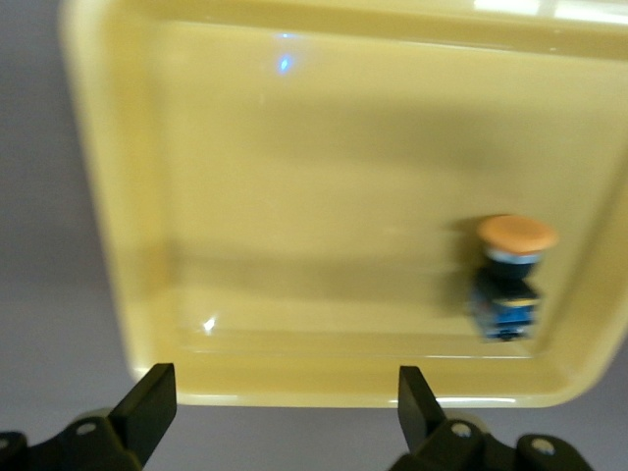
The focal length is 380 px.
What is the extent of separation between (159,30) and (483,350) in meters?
0.305

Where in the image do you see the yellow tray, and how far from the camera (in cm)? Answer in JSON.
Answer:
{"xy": [294, 196], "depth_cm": 23.1}

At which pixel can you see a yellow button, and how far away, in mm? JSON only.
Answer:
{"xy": [512, 276], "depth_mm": 227}

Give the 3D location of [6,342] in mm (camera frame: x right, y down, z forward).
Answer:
(-223, 76, 270)

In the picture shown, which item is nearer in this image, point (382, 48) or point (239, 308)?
point (382, 48)

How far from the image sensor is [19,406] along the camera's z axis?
300mm

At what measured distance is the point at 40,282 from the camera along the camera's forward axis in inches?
9.80

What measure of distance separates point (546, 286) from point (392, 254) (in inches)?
4.68

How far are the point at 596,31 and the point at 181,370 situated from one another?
12.62 inches

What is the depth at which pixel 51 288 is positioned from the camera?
252mm

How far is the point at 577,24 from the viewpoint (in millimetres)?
182

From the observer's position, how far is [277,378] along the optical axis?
0.278 m

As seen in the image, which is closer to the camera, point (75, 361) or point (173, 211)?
point (173, 211)

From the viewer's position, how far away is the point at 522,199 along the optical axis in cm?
24.0

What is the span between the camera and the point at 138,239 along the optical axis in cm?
22.5

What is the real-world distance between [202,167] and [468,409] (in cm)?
29.4

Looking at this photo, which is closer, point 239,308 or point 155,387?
point 155,387

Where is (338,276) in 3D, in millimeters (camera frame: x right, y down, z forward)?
(15, 27, 258)

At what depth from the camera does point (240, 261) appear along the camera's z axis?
24.9 cm
